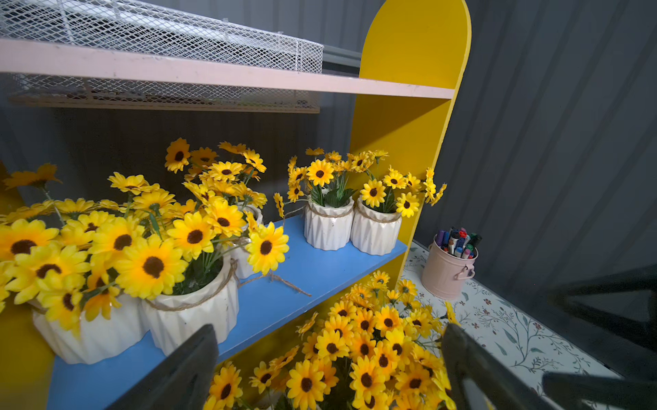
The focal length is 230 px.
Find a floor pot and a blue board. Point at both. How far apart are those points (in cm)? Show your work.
Floor pot: pixel (327, 222), depth ≈ 39.4 cm
Blue board: pixel (85, 386), depth ≈ 21.5 cm
Gap in the image plane ≈ 26.1 cm
Depth gap = 39.4 − 21.5 = 17.9 cm
Total distance = √(gap in the image plane² + depth gap²) = √(26.1² + 17.9²) = 31.6 cm
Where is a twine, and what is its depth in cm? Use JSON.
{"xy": [233, 262], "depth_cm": 27.6}
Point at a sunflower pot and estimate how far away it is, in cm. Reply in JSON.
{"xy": [176, 315], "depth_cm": 21.8}
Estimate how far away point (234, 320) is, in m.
0.27
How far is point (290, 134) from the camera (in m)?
0.57
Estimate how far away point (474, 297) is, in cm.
55.5
